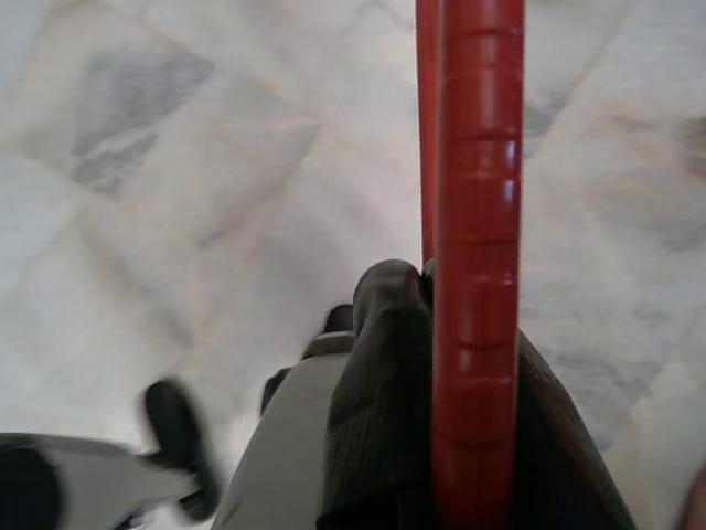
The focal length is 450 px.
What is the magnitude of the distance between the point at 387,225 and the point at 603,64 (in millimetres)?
370

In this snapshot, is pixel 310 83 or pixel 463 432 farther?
pixel 310 83

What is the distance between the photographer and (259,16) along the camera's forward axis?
61.0 centimetres

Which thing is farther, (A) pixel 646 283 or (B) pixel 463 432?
(A) pixel 646 283

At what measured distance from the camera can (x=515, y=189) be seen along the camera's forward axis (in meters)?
0.063

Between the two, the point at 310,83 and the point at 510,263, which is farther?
the point at 310,83

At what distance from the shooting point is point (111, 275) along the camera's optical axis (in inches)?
24.33

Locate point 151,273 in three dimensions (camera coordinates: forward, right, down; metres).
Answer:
(0.616, -0.279, 0.020)

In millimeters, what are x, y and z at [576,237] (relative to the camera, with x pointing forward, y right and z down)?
(609, 303, -29)

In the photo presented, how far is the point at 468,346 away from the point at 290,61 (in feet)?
2.048

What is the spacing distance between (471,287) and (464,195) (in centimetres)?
1.3

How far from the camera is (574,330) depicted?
610 mm

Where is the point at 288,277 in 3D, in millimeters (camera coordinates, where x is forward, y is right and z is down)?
(612, -89, 25)

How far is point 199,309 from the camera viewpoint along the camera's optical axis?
61.5cm

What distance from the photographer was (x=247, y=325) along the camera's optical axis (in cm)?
61.3

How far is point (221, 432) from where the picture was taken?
61.6 centimetres

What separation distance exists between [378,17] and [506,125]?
2.060ft

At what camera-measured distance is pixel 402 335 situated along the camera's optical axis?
7.0 cm

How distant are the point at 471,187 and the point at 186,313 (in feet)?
2.005

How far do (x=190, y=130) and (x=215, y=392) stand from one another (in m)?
0.362

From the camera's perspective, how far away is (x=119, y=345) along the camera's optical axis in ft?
2.028
